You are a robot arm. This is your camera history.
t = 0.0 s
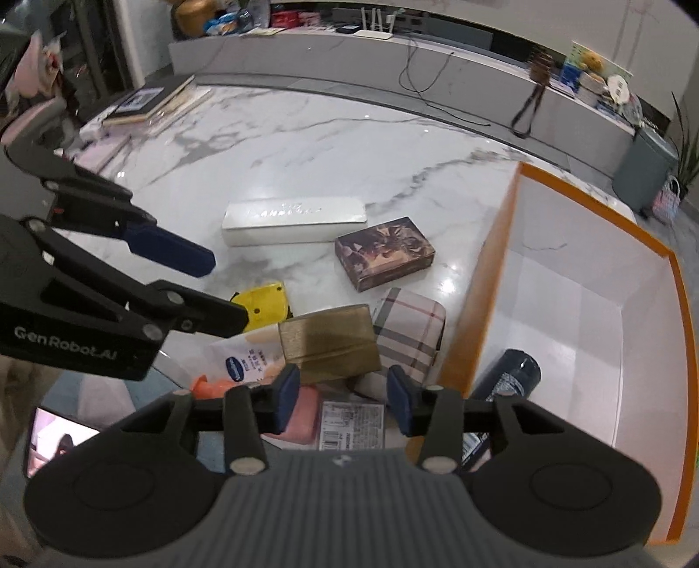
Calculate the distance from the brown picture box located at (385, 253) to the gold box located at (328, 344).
About 5.8 inches.
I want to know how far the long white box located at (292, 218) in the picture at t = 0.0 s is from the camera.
Roughly 13.1 inches.
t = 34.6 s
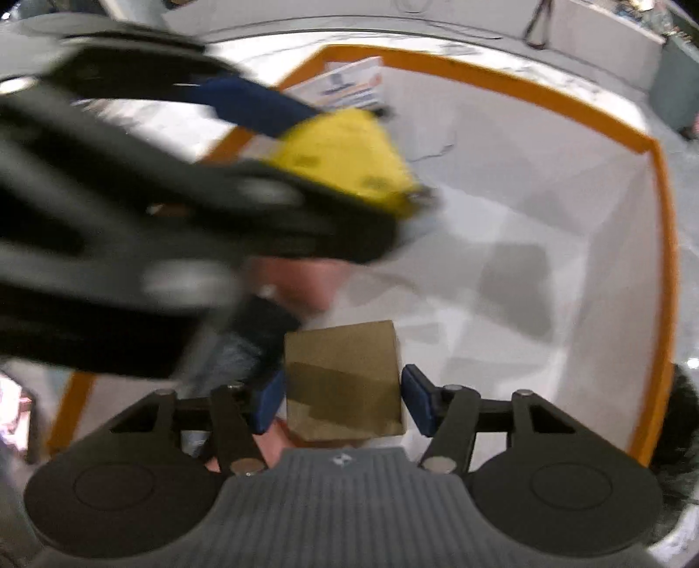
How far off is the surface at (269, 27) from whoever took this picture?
It's about 58.3 inches away.
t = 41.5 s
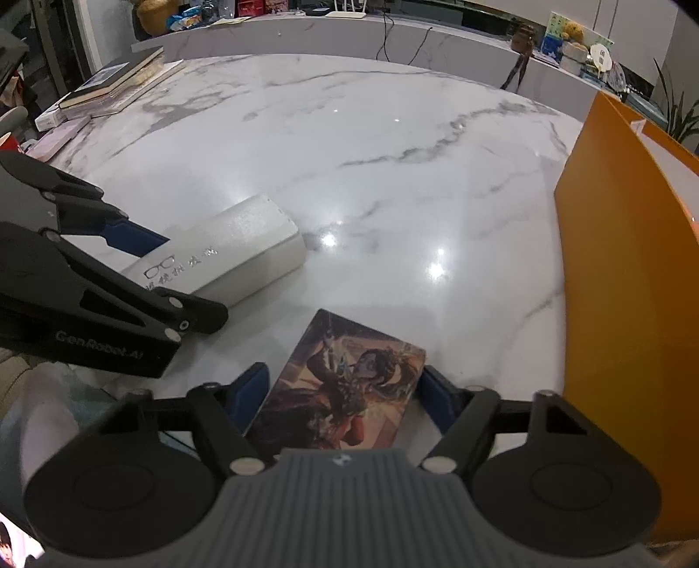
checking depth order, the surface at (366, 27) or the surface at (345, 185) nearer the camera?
The surface at (345, 185).
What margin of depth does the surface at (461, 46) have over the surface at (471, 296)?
by 37.3 inches
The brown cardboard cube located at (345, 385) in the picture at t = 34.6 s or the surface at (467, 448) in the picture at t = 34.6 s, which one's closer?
Going with the surface at (467, 448) in the picture at t = 34.6 s.
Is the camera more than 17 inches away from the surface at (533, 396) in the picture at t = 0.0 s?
no
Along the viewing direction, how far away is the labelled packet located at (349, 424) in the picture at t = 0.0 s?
Roughly 8.0 inches.
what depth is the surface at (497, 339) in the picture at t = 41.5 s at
Maybe 7.8 inches.
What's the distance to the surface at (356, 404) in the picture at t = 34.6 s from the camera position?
I'd estimate 5.0 inches.
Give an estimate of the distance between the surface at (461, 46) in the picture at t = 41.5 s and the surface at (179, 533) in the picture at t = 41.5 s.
approx 69.8 inches
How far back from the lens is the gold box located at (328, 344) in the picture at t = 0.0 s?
The camera is 7.7 inches from the gold box located at (328, 344) in the picture at t = 0.0 s.
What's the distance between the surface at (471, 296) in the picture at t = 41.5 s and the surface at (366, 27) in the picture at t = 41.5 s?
About 66.0 inches.
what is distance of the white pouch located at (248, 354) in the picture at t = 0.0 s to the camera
About 9.8 inches.
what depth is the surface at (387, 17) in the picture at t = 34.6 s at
48.2 inches from the camera.
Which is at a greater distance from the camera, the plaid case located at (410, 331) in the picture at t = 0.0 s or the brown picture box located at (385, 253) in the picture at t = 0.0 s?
I think the brown picture box.
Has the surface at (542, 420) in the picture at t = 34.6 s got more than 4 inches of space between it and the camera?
no
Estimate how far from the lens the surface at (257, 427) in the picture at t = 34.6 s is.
The camera is 3.5 inches from the surface at (257, 427) in the picture at t = 34.6 s.
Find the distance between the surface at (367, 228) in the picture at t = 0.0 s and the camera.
Around 13.2 inches.
